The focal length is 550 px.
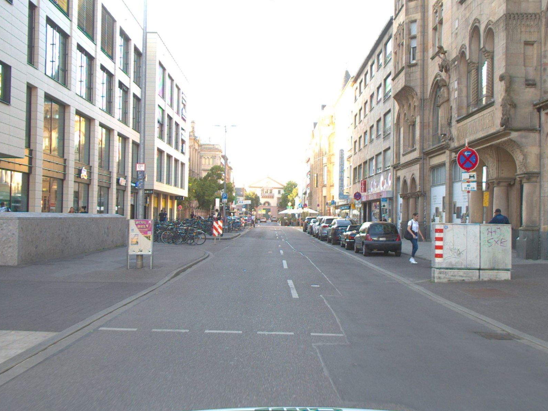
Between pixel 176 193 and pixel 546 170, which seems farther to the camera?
pixel 176 193

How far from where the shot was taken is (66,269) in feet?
49.7

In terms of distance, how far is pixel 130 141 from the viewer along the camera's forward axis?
5131 centimetres

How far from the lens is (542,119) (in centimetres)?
1961

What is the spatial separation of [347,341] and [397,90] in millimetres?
31795

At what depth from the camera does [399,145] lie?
42.9 meters

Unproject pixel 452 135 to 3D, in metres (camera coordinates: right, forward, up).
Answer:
(8.25, 25.58, 3.09)

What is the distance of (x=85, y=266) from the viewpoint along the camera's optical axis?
15.8 meters

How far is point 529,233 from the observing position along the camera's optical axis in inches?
777

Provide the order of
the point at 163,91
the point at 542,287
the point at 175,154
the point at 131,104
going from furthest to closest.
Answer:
the point at 175,154, the point at 163,91, the point at 131,104, the point at 542,287

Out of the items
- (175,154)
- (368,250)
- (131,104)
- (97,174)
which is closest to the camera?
(368,250)

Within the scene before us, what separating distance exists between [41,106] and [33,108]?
0.62 metres

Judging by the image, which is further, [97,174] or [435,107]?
[97,174]

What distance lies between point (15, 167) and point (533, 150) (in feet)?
80.4

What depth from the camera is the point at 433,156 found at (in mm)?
33002

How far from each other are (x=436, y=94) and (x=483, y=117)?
1208 cm

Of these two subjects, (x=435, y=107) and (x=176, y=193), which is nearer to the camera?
(x=435, y=107)

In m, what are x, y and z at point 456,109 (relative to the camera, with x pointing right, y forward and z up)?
(8.24, 25.07, 4.14)

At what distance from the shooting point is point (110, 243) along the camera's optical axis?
73.5ft

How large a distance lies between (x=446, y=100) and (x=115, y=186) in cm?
2859

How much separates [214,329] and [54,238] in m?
10.5

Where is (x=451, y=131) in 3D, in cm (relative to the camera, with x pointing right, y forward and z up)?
(823, 2569, 328)

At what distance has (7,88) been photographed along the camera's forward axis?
81.8 ft
